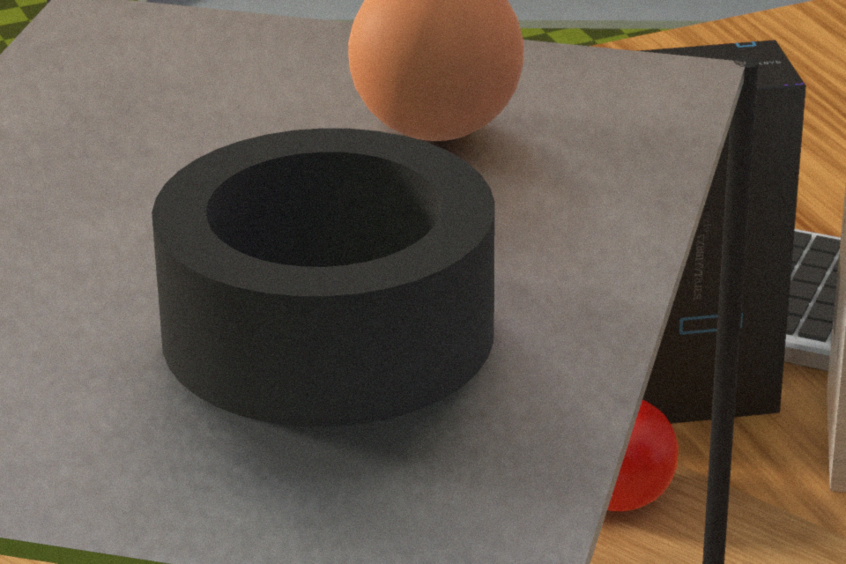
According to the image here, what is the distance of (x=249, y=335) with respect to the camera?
73.9 cm

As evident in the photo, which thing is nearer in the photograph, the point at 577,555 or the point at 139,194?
the point at 577,555

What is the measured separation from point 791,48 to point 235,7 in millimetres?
953

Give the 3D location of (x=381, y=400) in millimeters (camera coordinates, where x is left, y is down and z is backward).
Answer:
(13, 37, -750)

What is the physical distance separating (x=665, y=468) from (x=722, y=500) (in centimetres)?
13.6

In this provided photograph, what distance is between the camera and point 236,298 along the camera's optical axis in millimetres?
734

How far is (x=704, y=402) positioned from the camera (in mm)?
1302

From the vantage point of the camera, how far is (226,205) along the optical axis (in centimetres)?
79.4

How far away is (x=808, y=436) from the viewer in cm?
129.6

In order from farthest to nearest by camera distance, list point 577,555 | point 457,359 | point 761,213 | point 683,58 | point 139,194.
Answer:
point 761,213
point 683,58
point 139,194
point 457,359
point 577,555

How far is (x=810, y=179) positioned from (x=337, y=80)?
64.8 cm

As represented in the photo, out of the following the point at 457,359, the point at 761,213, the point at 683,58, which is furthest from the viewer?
the point at 761,213

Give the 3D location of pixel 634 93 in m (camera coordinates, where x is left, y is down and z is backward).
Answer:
(-0.084, -0.074, -0.948)

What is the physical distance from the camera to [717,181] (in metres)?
1.231

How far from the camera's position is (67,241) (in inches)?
33.57

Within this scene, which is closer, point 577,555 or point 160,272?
point 577,555

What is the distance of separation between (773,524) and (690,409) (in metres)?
0.099

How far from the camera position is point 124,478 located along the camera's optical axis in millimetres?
728

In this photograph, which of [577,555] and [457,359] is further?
[457,359]

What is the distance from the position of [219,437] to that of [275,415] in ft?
0.062

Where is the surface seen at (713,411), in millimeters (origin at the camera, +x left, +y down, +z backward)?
(-128, 57, -1058)

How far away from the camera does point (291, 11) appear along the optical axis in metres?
2.527

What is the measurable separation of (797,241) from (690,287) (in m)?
0.201
